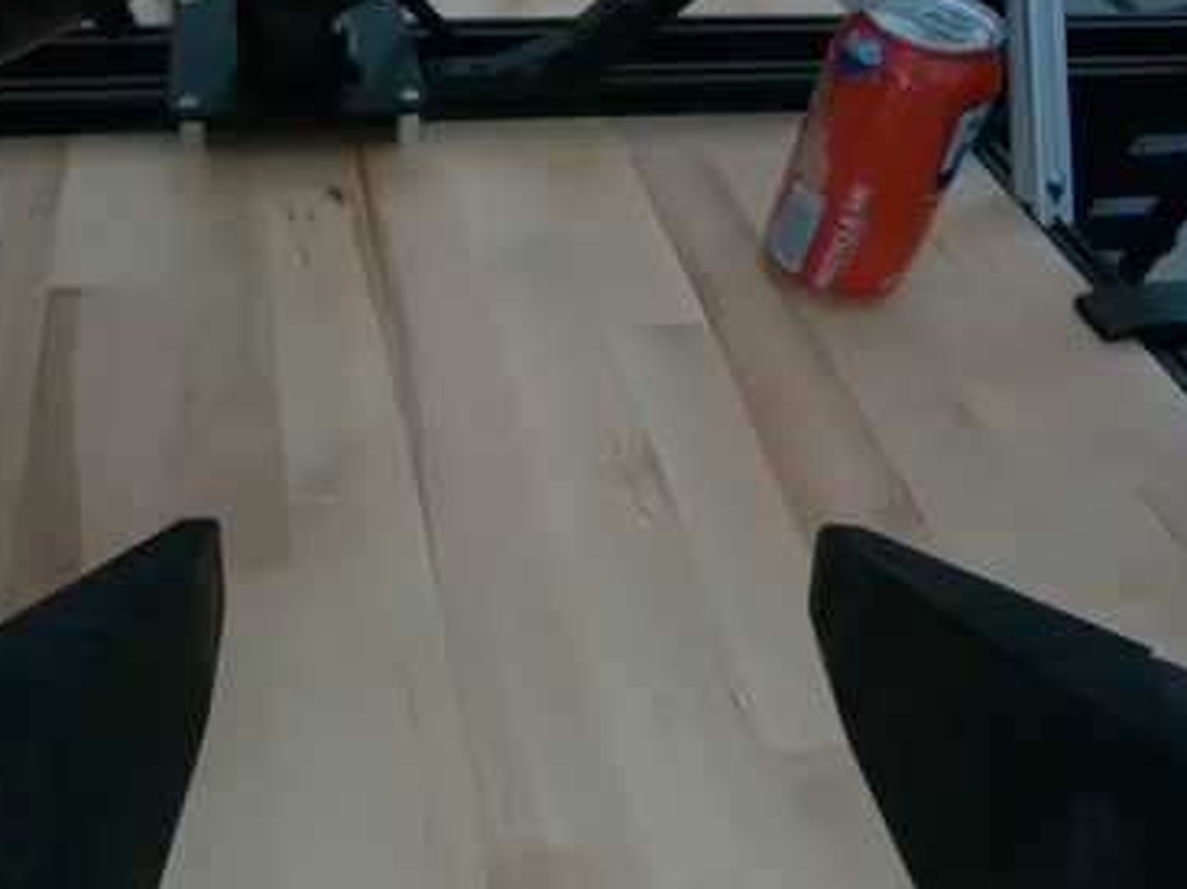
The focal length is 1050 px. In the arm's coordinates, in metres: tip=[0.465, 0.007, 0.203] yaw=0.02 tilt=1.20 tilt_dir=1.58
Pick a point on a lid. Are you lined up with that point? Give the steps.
Lid: pixel (922, 14)
Where the gripper would land if lowered vertically: below the picture
Error right in the picture ≈ 0.172 m
Error up in the picture ≈ 0.329 m
Picture right, in the arm's axes = (cos(yaw), sin(yaw)) = (cos(0.02), sin(0.02)) = (1.000, 0.020)
Picture up, in the arm's axes = (-sin(yaw), cos(yaw)) = (-0.020, 1.000)
Move = error right · picture right + error up · picture up = 0.172 · (1.000, 0.020) + 0.329 · (-0.020, 1.000) = (0.165, 0.332) m
Target = tip + move = (0.465, 0.007) + (0.165, 0.332) = (0.630, 0.339) m
Length of the move = √(0.165² + 0.332²) = 0.371 m
Lined up (within 0.02 m)? 0.371 ≥ 0.02, so no
